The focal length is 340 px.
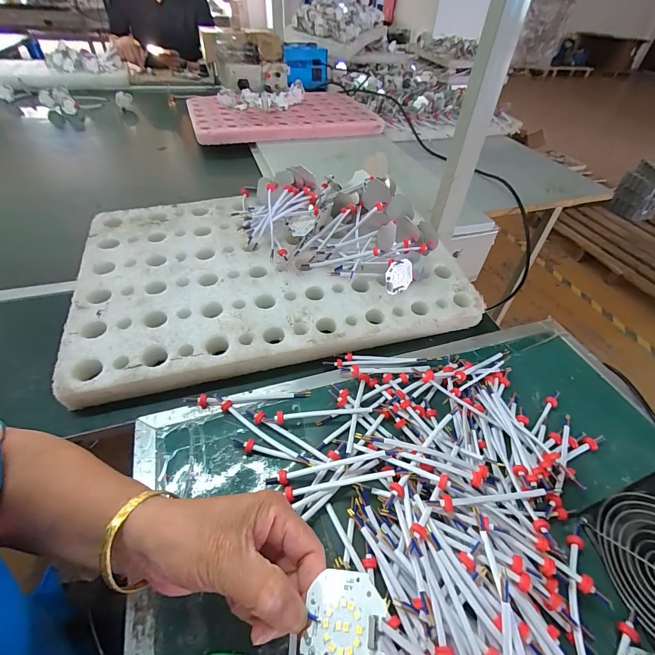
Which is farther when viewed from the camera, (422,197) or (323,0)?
(323,0)

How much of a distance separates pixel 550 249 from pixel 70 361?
248.3 centimetres

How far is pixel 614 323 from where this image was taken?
170.4cm

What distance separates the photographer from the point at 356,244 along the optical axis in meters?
0.529

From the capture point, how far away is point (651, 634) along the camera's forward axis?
0.843 feet

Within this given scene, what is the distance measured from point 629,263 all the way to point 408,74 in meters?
1.623

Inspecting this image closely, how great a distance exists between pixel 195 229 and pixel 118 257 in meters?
0.121

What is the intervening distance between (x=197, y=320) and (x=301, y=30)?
1.808m

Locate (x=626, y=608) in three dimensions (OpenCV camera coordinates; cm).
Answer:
(25.0, 23.5, 27.3)

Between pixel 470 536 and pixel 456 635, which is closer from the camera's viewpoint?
pixel 456 635

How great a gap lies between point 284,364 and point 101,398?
8.09 inches

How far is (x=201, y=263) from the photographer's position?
0.514 meters

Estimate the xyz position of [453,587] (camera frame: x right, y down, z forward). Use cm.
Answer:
(9.8, 20.3, 25.9)

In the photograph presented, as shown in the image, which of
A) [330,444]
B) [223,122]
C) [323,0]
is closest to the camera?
[330,444]

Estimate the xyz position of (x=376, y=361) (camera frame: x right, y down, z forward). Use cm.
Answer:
(6.5, 4.6, 44.7)

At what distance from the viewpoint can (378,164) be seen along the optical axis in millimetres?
582

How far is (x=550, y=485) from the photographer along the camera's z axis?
1.078 ft

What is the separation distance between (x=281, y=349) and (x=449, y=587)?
284 mm

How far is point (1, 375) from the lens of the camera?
16.30 inches

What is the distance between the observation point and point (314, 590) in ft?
0.627

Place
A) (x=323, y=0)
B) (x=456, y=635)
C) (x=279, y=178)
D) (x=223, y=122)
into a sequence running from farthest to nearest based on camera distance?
(x=323, y=0) → (x=223, y=122) → (x=279, y=178) → (x=456, y=635)

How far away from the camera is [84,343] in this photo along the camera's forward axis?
414 mm

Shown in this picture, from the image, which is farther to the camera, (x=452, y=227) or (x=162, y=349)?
(x=452, y=227)
